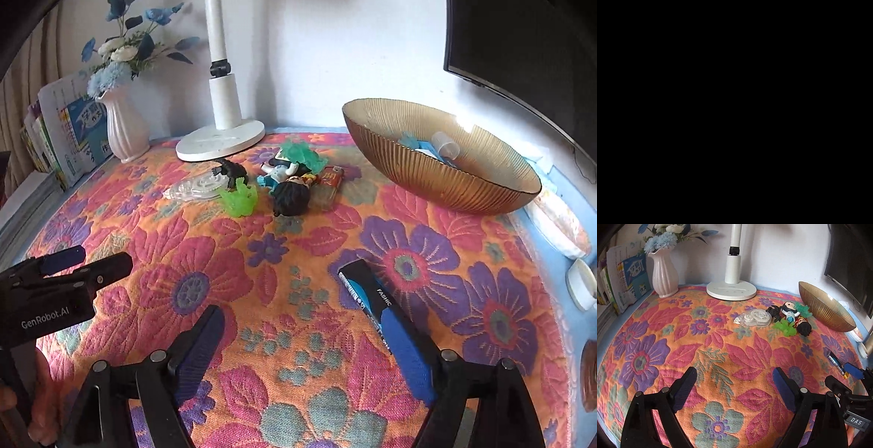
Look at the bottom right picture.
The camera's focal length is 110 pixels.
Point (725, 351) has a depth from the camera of 0.158 meters.
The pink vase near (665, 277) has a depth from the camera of 0.228 meters.
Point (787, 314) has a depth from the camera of 0.218 meters.
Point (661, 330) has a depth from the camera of 0.175 meters.
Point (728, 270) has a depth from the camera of 0.287 meters.
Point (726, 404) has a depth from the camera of 0.106 meters.
